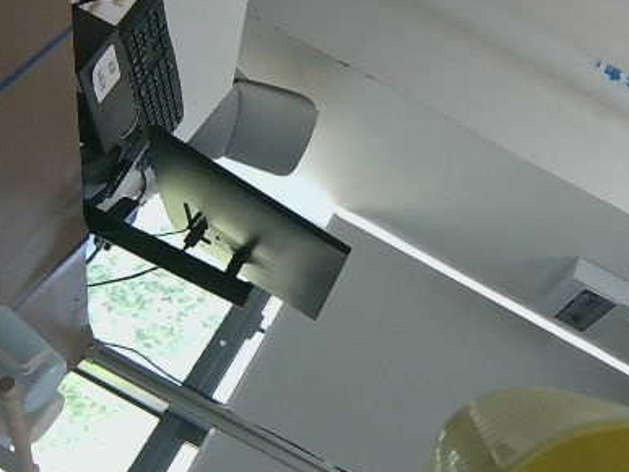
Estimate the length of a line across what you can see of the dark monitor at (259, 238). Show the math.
Physical span ~ 31.2 cm
Endpoints: (155, 174), (332, 284)
Span in the image = sqrt((332 - 155)**2 + (284 - 174)**2) = 208 px
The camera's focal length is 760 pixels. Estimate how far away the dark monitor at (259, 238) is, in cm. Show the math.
Distance = focal length * physical span / span in the image = 760 * 31.2 / 208 = 114.0 cm
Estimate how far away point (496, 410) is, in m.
0.227
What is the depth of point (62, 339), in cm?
119.5
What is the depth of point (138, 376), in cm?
132.1
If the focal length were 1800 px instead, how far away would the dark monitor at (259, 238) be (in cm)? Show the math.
Distance = focal length * physical span / span in the image = 1800 * 31.2 / 208 = 270.0 cm
